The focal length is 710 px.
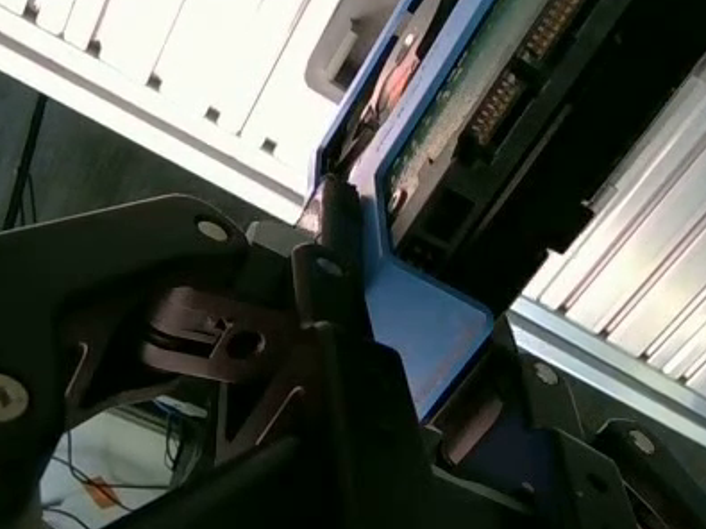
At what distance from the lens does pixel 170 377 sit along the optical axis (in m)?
0.107

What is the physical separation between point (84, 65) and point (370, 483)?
1.391 ft

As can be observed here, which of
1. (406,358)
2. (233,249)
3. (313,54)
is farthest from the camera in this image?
(313,54)

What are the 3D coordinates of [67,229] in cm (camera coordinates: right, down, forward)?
(-3.8, -0.5, 9.5)

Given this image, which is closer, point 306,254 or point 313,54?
point 306,254

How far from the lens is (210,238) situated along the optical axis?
0.351 ft

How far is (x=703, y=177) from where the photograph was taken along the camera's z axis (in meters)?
0.467

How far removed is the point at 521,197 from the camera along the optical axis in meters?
0.125

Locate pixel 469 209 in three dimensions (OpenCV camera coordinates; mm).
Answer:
(21, -10, 127)

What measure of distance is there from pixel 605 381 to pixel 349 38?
32.3 centimetres

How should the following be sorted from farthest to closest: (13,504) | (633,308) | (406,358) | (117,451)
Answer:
(117,451) > (633,308) > (406,358) > (13,504)

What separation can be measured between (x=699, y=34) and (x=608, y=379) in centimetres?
46.6

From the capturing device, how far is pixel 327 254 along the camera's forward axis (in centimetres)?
11.9

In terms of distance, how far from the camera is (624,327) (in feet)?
1.697

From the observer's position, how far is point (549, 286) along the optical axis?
502mm

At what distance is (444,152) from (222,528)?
0.267 ft

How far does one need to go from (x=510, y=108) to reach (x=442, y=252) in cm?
2.8

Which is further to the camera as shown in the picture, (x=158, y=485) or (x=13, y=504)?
(x=158, y=485)

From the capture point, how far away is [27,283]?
83mm

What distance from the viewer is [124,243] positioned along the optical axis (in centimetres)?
9.7

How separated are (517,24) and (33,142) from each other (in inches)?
47.82

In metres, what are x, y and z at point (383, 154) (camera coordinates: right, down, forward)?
(0.007, -0.024, 0.160)
